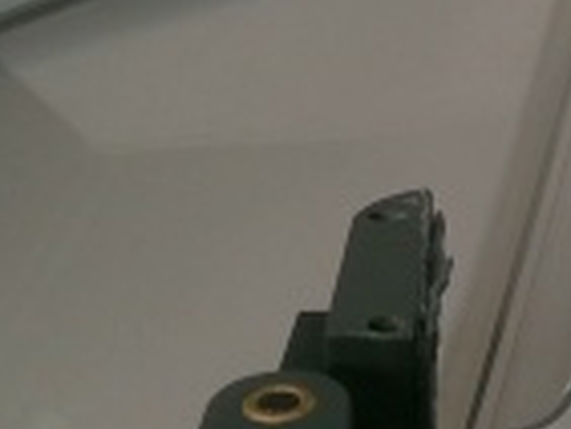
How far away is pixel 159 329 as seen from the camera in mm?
179

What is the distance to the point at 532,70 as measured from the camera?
0.445ft

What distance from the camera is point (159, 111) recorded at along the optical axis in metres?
0.226

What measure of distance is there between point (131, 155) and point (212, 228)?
0.153 ft

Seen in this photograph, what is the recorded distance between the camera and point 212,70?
0.220 metres

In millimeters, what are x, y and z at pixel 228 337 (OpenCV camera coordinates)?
(-9, 23, 165)

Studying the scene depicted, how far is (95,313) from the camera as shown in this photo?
0.197 metres

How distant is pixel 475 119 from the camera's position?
14.1 cm

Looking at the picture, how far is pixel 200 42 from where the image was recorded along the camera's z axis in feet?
0.763

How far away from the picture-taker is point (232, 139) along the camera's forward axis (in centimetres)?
19.8

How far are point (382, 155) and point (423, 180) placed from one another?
19 mm

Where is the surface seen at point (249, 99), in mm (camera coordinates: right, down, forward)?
(-7, -26, 203)

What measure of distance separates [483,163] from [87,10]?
0.643ft

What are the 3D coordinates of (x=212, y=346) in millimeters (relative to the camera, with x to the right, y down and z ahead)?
(-12, 24, 166)

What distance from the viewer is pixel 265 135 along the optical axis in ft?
0.628
